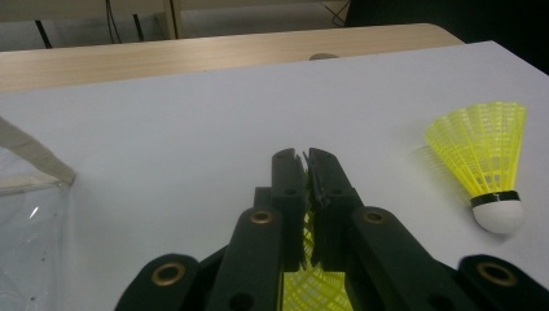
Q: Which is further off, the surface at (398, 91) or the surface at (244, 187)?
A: The surface at (398, 91).
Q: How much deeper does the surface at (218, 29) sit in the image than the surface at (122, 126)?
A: 120.9 cm.
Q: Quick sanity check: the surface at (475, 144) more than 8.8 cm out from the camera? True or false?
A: True.
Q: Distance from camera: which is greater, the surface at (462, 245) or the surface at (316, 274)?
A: The surface at (462, 245).
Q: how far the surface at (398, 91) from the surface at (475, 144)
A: 11.5 cm.
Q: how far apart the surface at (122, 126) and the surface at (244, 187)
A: 10.7 cm.
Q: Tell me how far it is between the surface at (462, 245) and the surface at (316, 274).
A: 15.1 cm.
